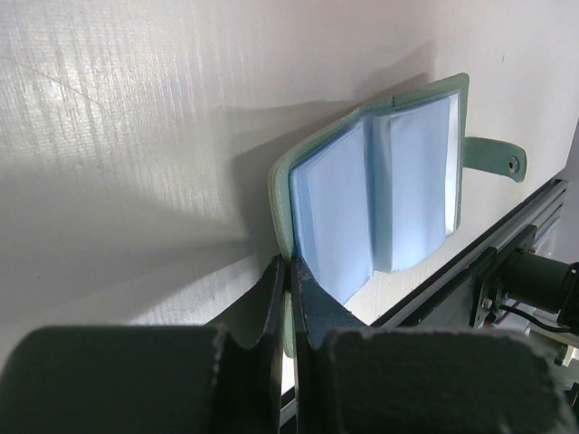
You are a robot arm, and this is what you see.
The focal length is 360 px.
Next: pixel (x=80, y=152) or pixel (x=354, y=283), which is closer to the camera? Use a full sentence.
Of pixel (x=80, y=152) and pixel (x=354, y=283), the camera is closer to pixel (x=80, y=152).
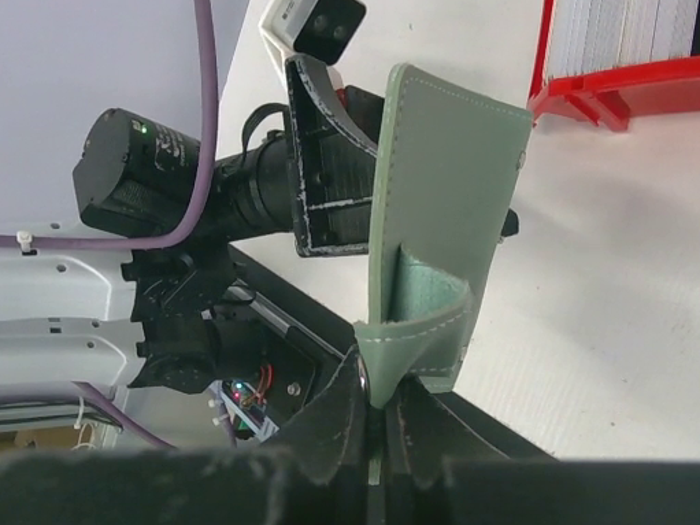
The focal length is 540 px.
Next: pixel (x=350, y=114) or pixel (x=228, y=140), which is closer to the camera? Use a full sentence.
Of pixel (x=350, y=114) and pixel (x=228, y=140), the camera is closer to pixel (x=350, y=114).
